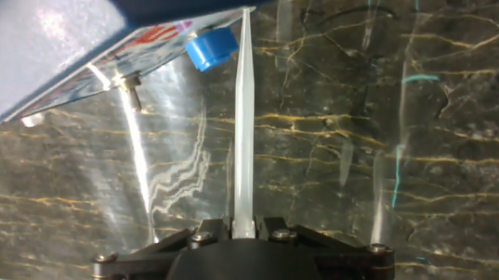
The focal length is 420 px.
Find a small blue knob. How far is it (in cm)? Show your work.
Location: (211, 48)
Opposite edges: (192, 59), (234, 37)
Size in the image = sqrt((234 - 192)**2 + (59 - 37)**2) = 47 px
Real size ~ 2.4 cm
Distance from the camera = focal length * real size / size in the image = 420 * 2.4 / 47 = 21.4 cm
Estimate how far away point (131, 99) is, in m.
0.239
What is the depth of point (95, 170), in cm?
42.7
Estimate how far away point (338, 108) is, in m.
0.308
